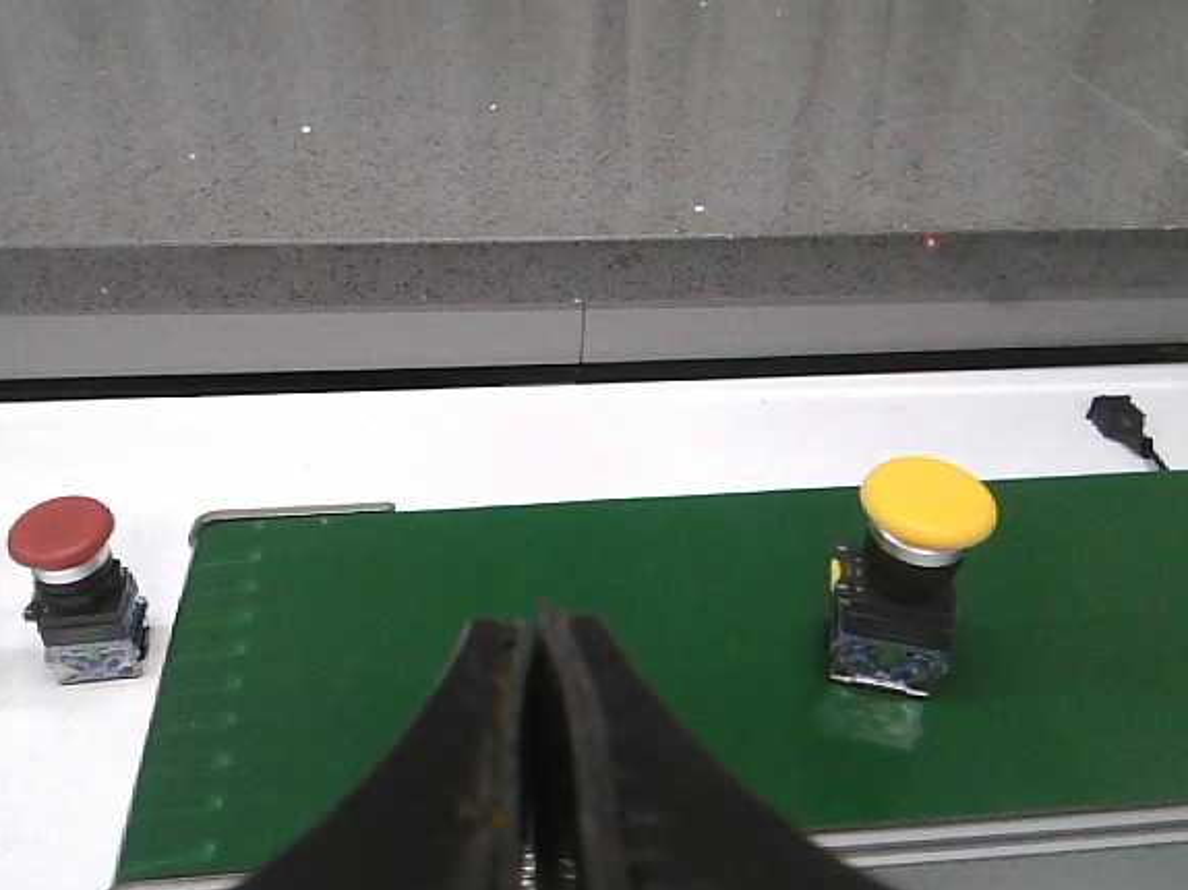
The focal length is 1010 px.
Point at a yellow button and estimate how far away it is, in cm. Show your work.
Location: (924, 501)
Edges: (864, 503), (994, 503)
Apparent size = 994 - 864 = 130 px
True size ≈ 3.9 cm
Distance from the camera = focal length · true size / apparent size = 1010 · 3.9 / 130 = 30.3 cm
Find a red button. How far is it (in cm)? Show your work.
Location: (58, 532)
Edges: (9, 534), (110, 534)
Apparent size = 110 - 9 = 101 px
True size ≈ 3.7 cm
Distance from the camera = focal length · true size / apparent size = 1010 · 3.7 / 101 = 37.0 cm
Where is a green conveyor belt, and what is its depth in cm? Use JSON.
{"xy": [315, 632], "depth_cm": 35.6}
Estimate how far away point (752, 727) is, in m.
0.325
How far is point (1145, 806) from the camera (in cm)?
30.4
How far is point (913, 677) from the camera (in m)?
0.329
